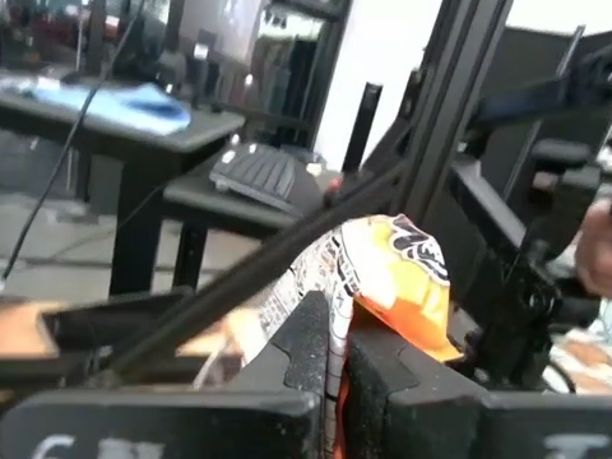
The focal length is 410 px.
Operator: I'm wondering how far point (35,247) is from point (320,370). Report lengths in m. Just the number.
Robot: 2.506
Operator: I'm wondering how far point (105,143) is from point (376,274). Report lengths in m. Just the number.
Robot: 0.649
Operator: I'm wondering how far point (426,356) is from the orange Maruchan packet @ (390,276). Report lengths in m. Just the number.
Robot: 0.024
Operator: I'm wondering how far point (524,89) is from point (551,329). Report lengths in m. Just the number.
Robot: 0.281
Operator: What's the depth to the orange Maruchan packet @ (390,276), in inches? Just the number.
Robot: 3.6
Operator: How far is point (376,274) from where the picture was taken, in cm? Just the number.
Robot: 9.1
